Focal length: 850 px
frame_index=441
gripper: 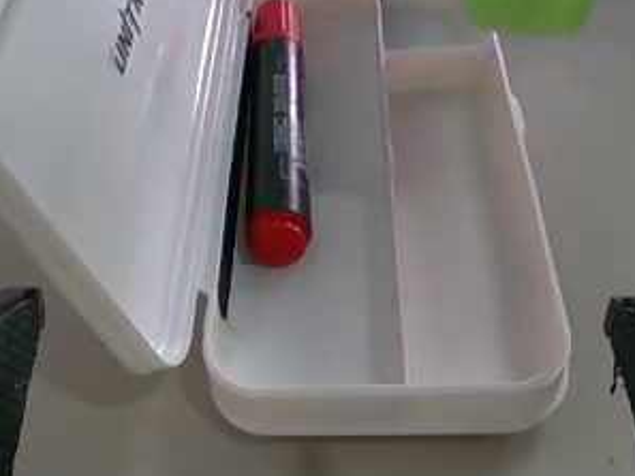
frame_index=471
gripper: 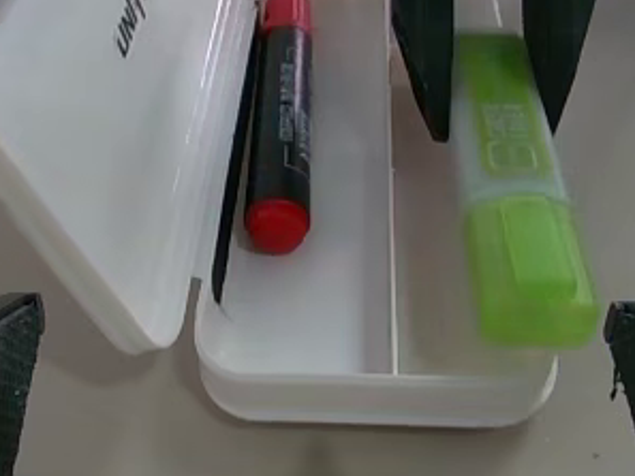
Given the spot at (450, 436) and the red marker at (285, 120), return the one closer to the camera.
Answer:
spot at (450, 436)
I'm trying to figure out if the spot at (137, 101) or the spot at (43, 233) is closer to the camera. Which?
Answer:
spot at (43, 233)
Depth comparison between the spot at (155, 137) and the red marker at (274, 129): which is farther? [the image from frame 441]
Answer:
red marker at (274, 129)
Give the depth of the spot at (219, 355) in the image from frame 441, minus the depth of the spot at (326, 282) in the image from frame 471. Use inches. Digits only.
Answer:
-1.2
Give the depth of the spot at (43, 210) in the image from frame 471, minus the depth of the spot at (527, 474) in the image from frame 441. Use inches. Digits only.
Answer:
-1.3
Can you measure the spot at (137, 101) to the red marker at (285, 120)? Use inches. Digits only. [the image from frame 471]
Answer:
1.7
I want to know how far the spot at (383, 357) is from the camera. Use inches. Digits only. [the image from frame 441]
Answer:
7.8
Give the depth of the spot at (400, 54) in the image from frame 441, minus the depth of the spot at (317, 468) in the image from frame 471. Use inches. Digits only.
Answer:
3.0
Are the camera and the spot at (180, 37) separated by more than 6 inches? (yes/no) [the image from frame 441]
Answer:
yes
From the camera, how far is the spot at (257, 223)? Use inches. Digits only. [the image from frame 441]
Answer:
8.0
